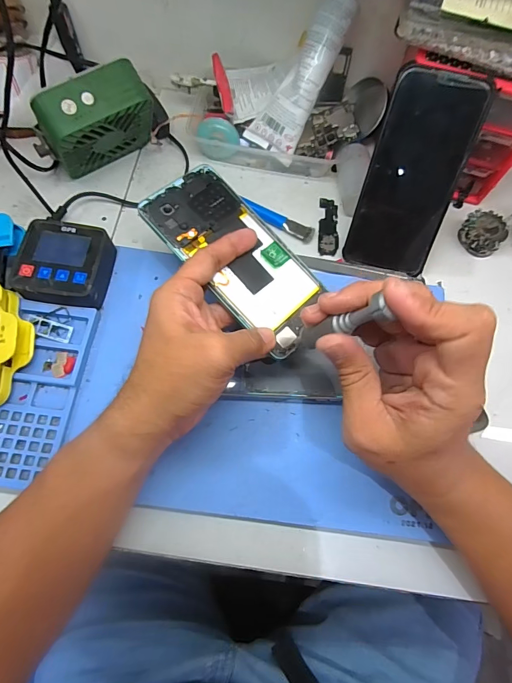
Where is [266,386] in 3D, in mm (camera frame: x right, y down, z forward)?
(9, 37, 324)

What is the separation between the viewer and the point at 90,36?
1.383 ft

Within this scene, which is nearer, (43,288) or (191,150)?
(43,288)

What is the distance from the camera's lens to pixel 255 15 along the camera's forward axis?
0.400 metres

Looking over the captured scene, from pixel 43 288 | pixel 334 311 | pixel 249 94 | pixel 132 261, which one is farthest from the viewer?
pixel 249 94

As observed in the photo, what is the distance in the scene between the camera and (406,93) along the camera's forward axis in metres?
0.315

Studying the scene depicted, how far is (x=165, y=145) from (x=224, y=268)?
21.8cm

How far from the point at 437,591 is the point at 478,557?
0.226 ft

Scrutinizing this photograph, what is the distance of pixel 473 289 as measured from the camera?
1.232ft

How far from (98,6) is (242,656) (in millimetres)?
692

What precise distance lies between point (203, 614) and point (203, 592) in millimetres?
27

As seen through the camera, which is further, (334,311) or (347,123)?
(347,123)

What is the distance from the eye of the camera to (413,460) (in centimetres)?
21.9

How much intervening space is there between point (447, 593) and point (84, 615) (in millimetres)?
369

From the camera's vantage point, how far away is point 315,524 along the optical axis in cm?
29.1

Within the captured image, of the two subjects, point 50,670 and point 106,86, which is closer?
point 106,86

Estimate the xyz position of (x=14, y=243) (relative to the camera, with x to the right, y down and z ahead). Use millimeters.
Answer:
(-205, -84, 330)

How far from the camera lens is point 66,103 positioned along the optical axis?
32.0cm

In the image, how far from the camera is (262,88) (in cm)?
41.6

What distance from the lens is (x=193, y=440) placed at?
0.309 metres

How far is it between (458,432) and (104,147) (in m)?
0.389

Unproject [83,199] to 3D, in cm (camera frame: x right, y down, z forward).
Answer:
(-17.5, -14.5, 39.4)

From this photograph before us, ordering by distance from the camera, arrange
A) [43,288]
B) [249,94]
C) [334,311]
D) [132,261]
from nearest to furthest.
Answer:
1. [334,311]
2. [43,288]
3. [132,261]
4. [249,94]
